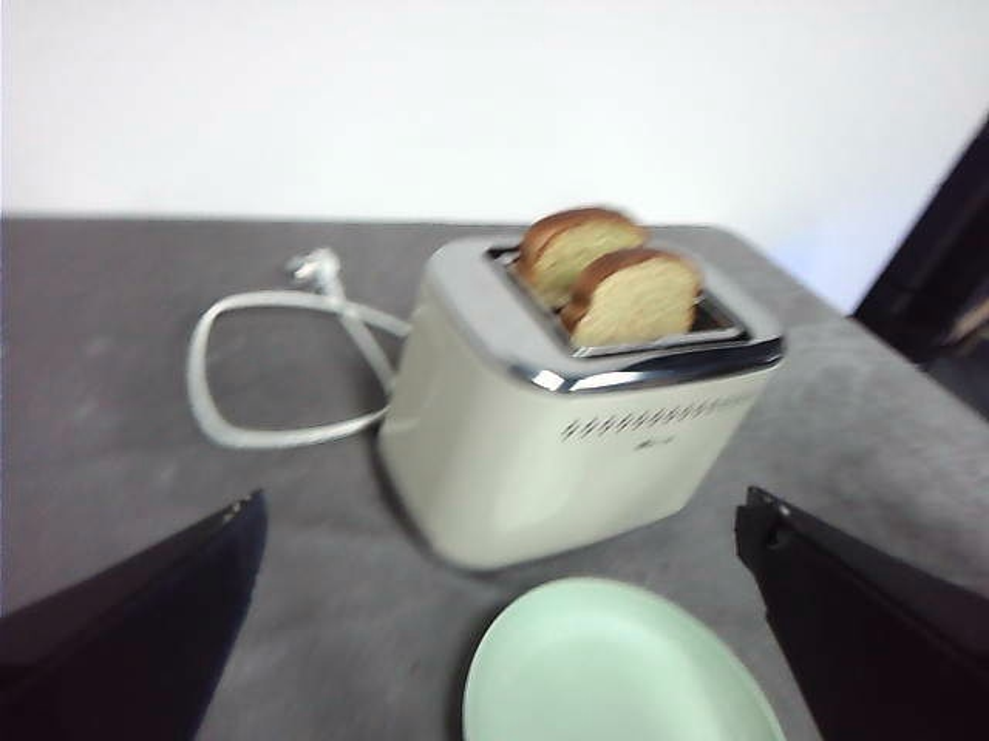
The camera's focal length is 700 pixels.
How deep is the toaster @ (555, 431) relative to the fingertips, in the gripper's pointing direction? (in inches) Tell me briefly. Close to 9.8 in.
do i go right to grab the toaster @ (555, 431)? (Y/N) Y
